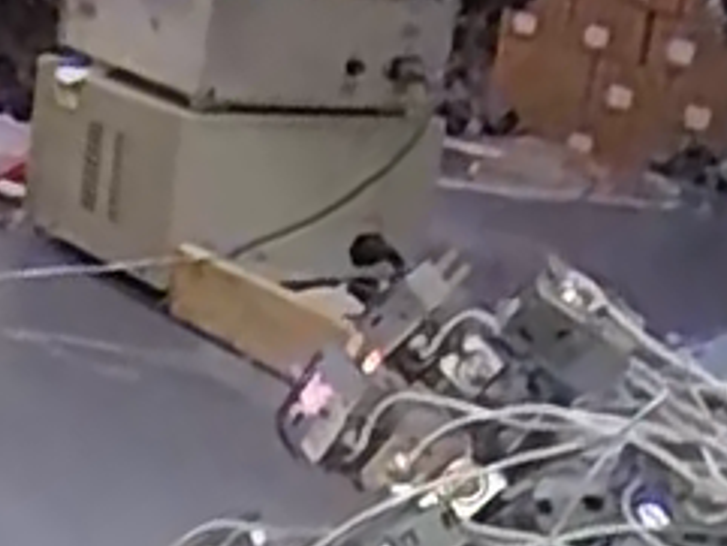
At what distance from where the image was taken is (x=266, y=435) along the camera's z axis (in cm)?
116.5

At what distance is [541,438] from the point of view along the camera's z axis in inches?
27.14

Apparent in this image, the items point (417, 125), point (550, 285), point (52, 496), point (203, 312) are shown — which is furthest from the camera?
point (417, 125)

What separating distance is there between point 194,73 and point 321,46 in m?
0.115

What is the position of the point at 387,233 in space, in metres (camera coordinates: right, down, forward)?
(0.022, -0.037, 1.582)

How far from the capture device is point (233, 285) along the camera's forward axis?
54.76 inches

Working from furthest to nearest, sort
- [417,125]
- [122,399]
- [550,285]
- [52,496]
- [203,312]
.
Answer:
[417,125]
[203,312]
[122,399]
[52,496]
[550,285]

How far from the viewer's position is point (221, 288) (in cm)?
139.8

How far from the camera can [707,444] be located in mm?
595

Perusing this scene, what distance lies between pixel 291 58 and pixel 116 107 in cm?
17.7

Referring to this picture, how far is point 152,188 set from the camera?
4.879 feet

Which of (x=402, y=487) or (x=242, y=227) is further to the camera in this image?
(x=242, y=227)

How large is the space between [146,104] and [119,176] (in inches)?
2.79

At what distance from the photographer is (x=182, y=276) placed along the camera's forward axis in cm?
141.7

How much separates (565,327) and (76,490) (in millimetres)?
502

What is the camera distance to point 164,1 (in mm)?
1489

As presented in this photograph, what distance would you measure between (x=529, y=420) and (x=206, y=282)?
0.763 meters

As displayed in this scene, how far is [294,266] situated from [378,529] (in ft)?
3.194

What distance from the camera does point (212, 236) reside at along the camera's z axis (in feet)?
4.679

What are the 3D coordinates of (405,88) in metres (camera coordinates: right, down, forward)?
(0.038, -0.168, 1.553)

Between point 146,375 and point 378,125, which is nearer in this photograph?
point 146,375

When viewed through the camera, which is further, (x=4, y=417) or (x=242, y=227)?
(x=242, y=227)

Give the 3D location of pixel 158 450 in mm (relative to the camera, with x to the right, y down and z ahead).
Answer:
(-136, 119, 1115)
